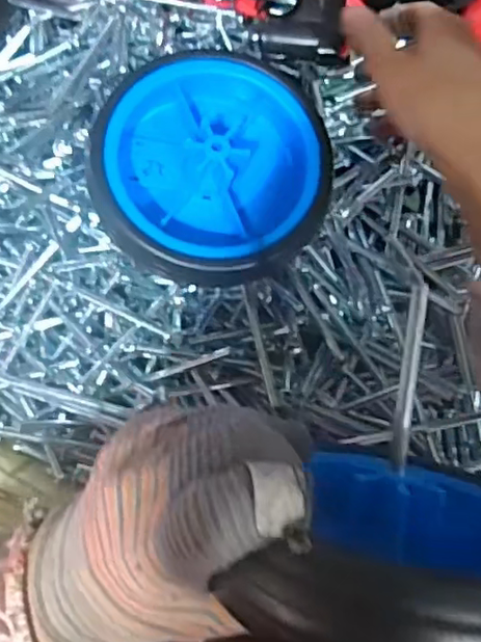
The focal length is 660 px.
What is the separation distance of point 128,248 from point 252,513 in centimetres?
18.8

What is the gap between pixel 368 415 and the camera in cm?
40.9

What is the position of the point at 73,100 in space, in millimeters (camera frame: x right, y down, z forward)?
(-106, -140, 399)

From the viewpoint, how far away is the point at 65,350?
0.40m

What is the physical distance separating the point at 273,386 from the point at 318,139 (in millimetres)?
140

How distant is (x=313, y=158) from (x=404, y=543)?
0.669 ft

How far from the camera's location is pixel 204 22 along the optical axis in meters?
0.46

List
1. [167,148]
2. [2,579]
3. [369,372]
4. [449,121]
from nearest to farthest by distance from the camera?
[2,579] < [449,121] < [167,148] < [369,372]

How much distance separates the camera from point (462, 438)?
0.43 meters

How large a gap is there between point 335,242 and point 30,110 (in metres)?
0.21

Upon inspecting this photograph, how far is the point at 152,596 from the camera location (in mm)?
219

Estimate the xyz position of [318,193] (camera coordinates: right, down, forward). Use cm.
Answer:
(4.2, -6.9, 35.0)

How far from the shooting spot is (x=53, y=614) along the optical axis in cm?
26.6

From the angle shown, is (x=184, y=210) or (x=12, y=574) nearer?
(x=12, y=574)

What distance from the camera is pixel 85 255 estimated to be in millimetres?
393

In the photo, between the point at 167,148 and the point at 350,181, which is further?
the point at 350,181

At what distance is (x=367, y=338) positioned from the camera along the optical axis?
1.347 feet

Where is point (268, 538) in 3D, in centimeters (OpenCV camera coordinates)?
(0.8, 6.1, 19.5)

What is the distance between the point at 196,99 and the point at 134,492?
241mm

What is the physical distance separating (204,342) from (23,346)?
112 millimetres

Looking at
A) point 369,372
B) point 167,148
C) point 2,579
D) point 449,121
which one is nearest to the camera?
point 2,579

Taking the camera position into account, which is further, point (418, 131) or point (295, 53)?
point (295, 53)

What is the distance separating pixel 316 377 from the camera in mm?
406
